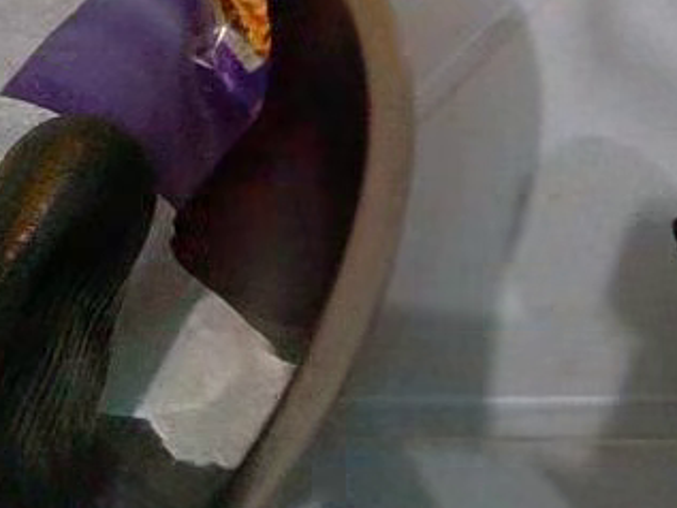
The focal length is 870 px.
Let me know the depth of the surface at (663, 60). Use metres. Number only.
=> 0.128
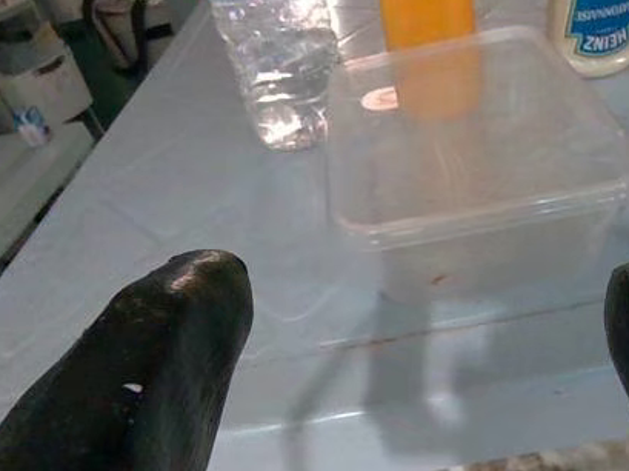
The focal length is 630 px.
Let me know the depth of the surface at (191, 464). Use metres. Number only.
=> 0.080
